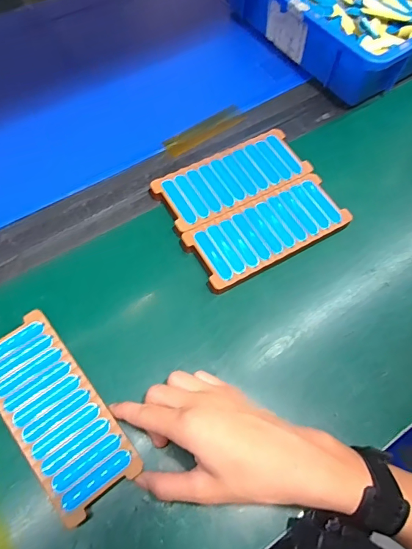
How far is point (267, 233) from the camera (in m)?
0.442
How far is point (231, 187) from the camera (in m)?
0.469
